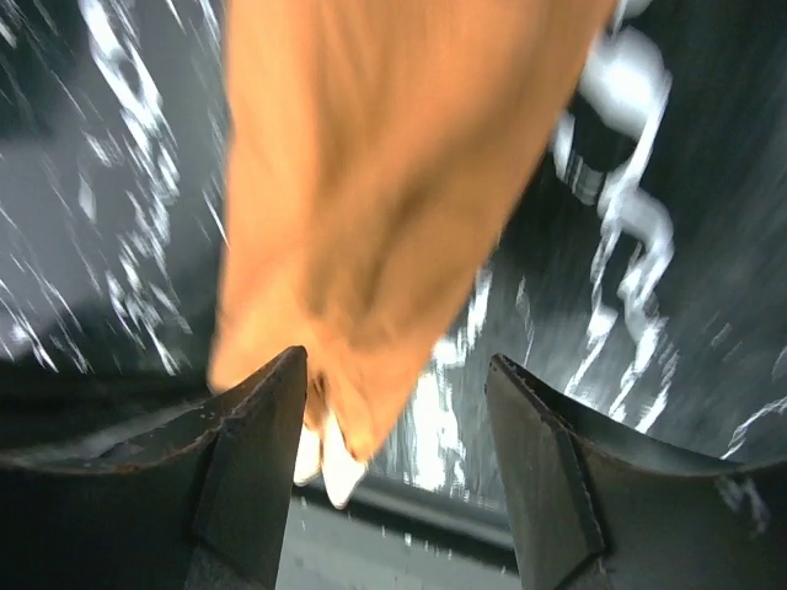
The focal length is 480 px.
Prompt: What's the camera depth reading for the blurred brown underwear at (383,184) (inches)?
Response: Roughly 5.8 inches.

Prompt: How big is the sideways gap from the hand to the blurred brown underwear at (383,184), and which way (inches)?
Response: 0.1 inches to the left, more or less.

